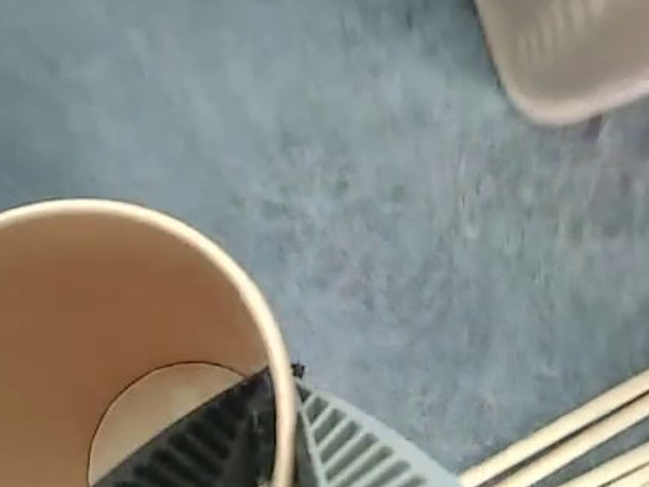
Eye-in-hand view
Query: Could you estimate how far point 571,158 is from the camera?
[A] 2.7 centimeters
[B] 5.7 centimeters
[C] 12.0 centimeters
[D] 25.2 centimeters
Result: [D] 25.2 centimeters
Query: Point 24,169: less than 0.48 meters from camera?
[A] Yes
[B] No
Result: [A] Yes
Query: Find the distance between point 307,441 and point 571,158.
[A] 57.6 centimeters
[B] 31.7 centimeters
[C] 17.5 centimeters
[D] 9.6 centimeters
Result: [C] 17.5 centimeters
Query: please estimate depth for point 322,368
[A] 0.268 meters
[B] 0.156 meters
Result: [A] 0.268 meters
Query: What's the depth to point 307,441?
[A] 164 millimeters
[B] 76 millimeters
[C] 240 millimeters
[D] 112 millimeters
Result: [D] 112 millimeters
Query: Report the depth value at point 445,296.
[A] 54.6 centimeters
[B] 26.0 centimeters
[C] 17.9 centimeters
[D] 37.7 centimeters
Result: [B] 26.0 centimeters
